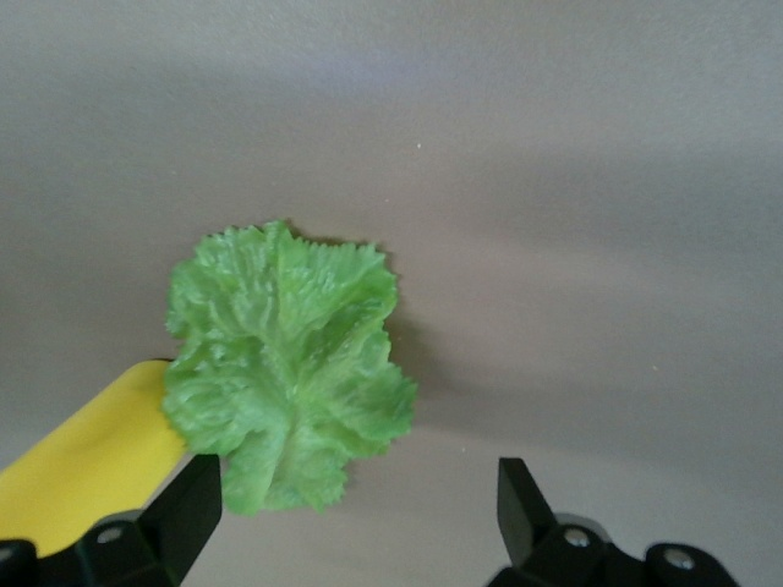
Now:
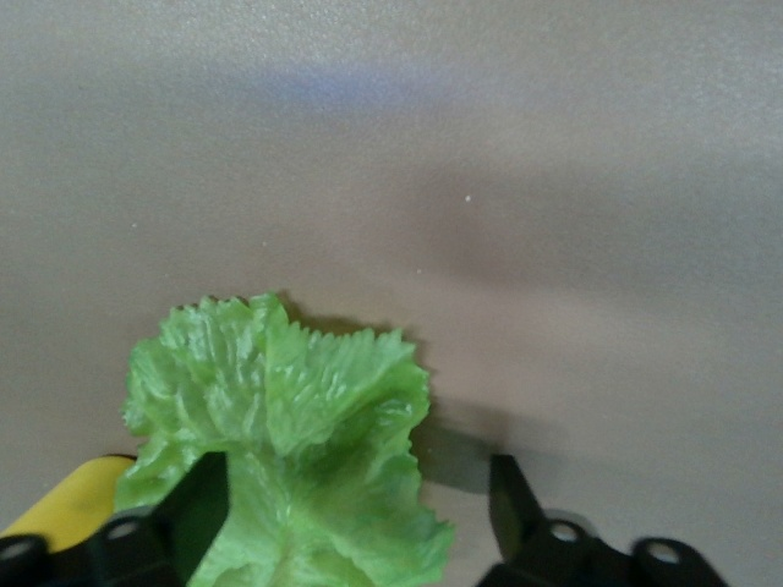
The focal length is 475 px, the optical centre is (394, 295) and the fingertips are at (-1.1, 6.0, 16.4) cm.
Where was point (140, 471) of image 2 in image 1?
[180, 365]
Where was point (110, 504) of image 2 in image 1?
[160, 387]
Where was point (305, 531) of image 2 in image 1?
[308, 406]
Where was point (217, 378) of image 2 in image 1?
[239, 286]
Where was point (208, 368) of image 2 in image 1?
[233, 279]
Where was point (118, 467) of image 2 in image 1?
[162, 364]
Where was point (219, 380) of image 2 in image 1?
[241, 288]
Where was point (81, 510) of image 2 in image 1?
[140, 389]
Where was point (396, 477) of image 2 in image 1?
[374, 348]
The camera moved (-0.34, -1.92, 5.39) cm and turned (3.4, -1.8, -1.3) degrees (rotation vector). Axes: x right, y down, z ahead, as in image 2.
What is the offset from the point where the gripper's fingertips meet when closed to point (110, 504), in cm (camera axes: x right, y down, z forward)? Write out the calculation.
Same point in image 1: (160, 387)
Lens distortion: small
Without the rotation = (160, 387) rotated by (-3.4, 1.8, 1.3) degrees = (173, 410)
Disparity in y = 410 - 504 = -94 px
Pixels from centre = 410 - 295 = 115 px
Depth = (focal length * move down - pixels from centre * move ahead) / disparity = (475 * (-1.92) - 115 * 5.39) / (-94) = (-912 - 619.85) / (-94) = -1531.85 / (-94) = 16.3 cm
Right of the camera: about -9.9 cm
Down from the camera: about 7.3 cm
From the fingertips = (right, down, depth) - fingertips = (-9.9, 7.3, 16.3) - (-1.1, 6.0, 16.4) = (-8.8, 1.3, -0.1) cm
Between the fingers? no
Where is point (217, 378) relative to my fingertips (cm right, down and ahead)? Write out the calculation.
Same point in image 1: (239, 286)
Lens distortion: small
Without the rotation = (239, 286) rotated by (-3.4, 1.8, 1.3) degrees = (255, 311)
Disparity in y = 311 - 378 = -67 px
Pixels from centre = 311 - 295 = 16 px
Depth = (focal length * move down - pixels from centre * move ahead) / disparity = (475 * (-1.92) - 16 * 5.39) / (-67) = (-912 - 86.24) / (-67) = -998.24 / (-67) = 14.9 cm
Right of the camera = (x - centre x) * depth / focal length = (217 - 394) * 14.9 / 475 = -5.6 cm
Down from the camera = (y - centre y) * depth / focal length = (378 - 295) * 14.9 / 475 = 2.6 cm
From the fingertips = (right, down, depth) - fingertips = (-5.6, 2.6, 14.9) - (-1.1, 6.0, 16.4) = (-4.5, -3.4, -1.5) cm
Between the fingers? no
